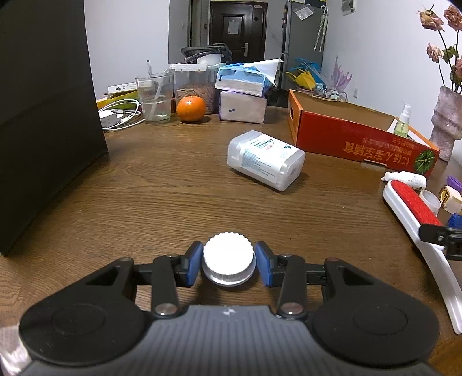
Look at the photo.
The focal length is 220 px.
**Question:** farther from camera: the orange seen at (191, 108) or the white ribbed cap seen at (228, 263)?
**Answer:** The orange

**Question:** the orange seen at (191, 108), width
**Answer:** 6.2 centimetres

